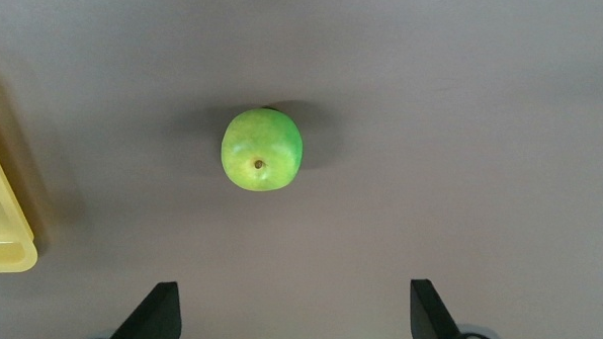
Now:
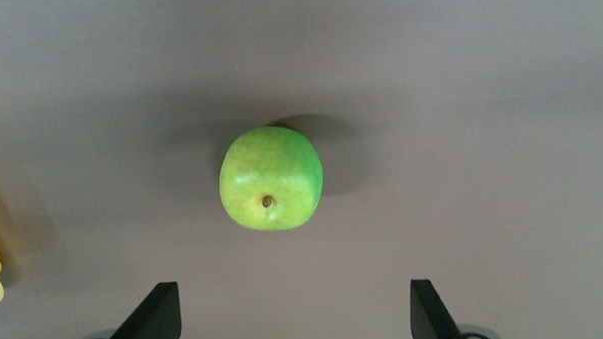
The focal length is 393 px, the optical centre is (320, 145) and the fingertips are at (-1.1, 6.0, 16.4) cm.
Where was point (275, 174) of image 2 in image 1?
[265, 141]
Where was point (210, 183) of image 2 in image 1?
[212, 159]
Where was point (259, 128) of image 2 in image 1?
[253, 109]
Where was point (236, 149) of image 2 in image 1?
[234, 123]
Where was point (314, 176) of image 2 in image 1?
[295, 144]
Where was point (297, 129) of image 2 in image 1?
[284, 112]
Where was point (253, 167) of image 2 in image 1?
[248, 136]
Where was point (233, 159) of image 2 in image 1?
[232, 130]
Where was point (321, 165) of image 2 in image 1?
[301, 138]
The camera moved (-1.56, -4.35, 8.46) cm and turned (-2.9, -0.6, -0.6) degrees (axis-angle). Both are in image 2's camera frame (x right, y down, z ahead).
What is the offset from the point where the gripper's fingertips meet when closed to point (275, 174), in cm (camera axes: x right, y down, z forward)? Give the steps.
In image 1: (265, 141)
Lens distortion: small
With the camera's turn undone = (265, 141) rotated by (2.9, 0.6, 0.6) degrees = (269, 121)
Disparity in y = 121 - 174 = -53 px
Pixels from centre = 121 - 145 = -24 px
Depth = (focal length · move down - pixels from centre · move ahead) / disparity = (393 · (-4.35) - (-24) · 8.46) / (-53) = (-1709.55 - (-203.04)) / (-53) = -1506.51 / (-53) = 28.4 cm
Right of the camera = (x - centre x) · depth / focal length = (275 - 320) · 28.4 / 393 = -3.3 cm
Down from the camera = (y - centre y) · depth / focal length = (174 - 145) · 28.4 / 393 = 2.1 cm
From the fingertips = (right, down, depth) - fingertips = (-3.3, 2.1, 28.4) - (-1.1, 6.0, 16.4) = (-2.2, -3.9, 12.0) cm
If I closed now, would that point be between the fingertips? no
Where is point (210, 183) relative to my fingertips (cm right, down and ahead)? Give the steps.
In image 1: (212, 159)
Lens distortion: small
With the camera's turn undone = (212, 159) rotated by (2.9, 0.6, 0.6) degrees = (216, 138)
Disparity in y = 138 - 183 = -45 px
Pixels from centre = 138 - 145 = -7 px
Depth = (focal length · move down - pixels from centre · move ahead) / disparity = (393 · (-4.35) - (-7) · 8.46) / (-45) = (-1709.55 - (-59.22)) / (-45) = -1650.33 / (-45) = 36.7 cm
Right of the camera = (x - centre x) · depth / focal length = (210 - 320) · 36.7 / 393 = -10.3 cm
Down from the camera = (y - centre y) · depth / focal length = (183 - 145) · 36.7 / 393 = 3.5 cm
From the fingertips = (right, down, depth) - fingertips = (-10.3, 3.5, 36.7) - (-1.1, 6.0, 16.4) = (-9.2, -2.5, 20.3) cm
If I closed now, would that point be between the fingertips? no
